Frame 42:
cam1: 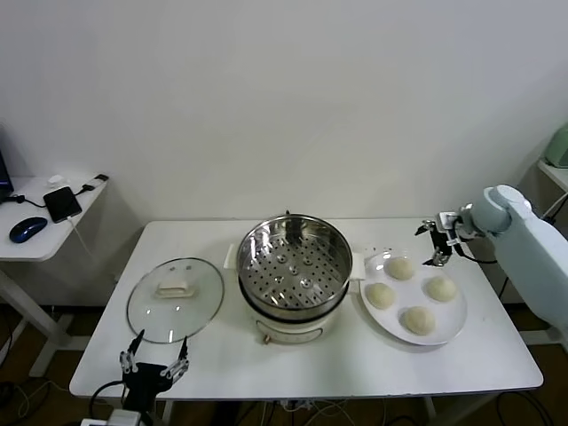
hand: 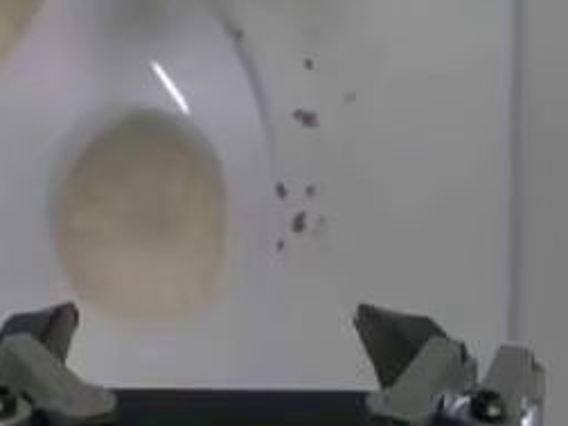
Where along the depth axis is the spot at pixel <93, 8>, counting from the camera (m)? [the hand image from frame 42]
It's about 0.325 metres away.
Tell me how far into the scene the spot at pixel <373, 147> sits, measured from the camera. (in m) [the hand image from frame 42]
That's 0.418 metres.
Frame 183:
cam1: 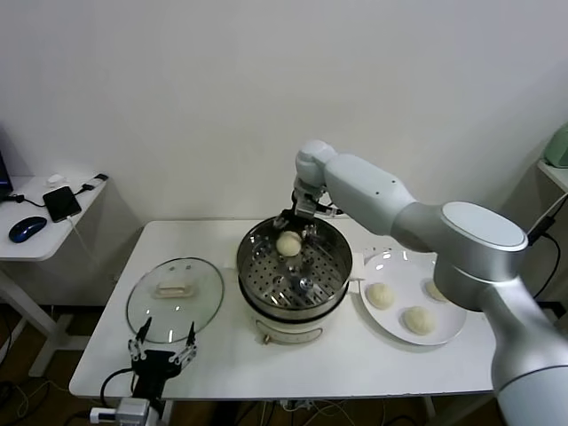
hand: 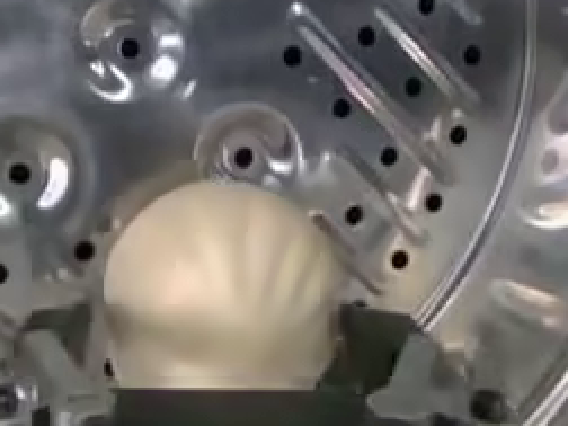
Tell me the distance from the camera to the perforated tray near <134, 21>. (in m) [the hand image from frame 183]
Roughly 0.218 metres from the viewpoint.
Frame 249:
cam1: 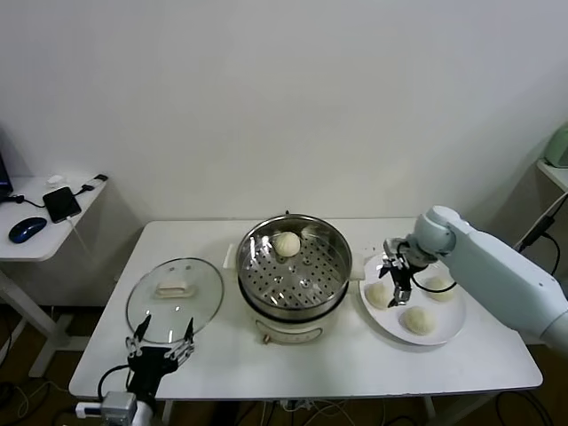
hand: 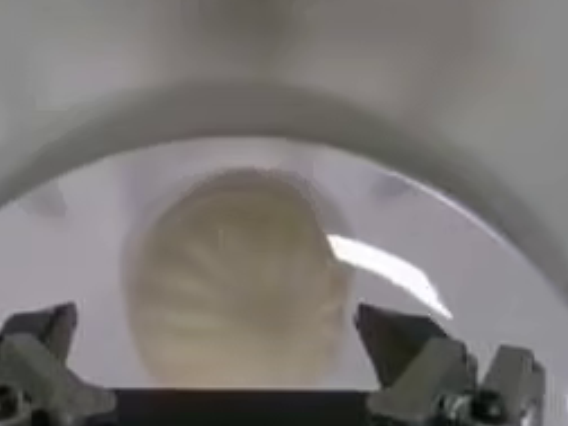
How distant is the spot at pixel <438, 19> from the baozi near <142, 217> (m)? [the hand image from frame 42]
~0.215 metres
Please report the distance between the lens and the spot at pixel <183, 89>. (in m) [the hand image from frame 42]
0.348 metres or so.
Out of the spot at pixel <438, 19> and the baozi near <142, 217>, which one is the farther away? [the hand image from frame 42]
It would be the spot at pixel <438, 19>.
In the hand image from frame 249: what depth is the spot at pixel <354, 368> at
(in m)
Roughly 0.300 metres from the viewpoint.
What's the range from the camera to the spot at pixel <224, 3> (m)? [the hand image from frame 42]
Looks like 0.371 metres.
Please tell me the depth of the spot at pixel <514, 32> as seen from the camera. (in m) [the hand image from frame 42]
0.466 metres, roughly.
